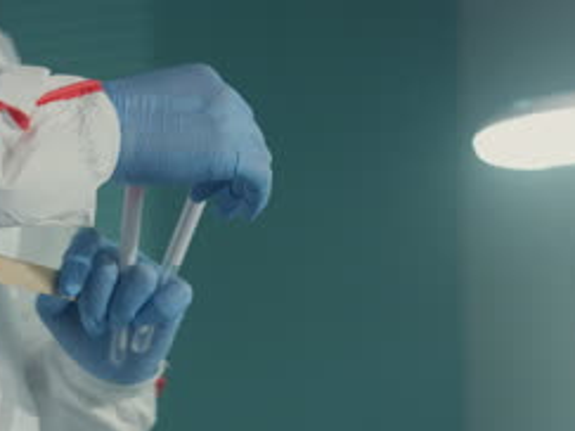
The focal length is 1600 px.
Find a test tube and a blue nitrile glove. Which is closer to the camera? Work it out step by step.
Test tube: pixel (128, 259), depth: about 134.4 cm
Blue nitrile glove: pixel (192, 138), depth: about 120.2 cm
Comparison: 120.2 < 134.4
Closer to the camera: blue nitrile glove
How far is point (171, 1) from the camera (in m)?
2.215
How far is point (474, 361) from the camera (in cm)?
225.4
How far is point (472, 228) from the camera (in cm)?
224.9
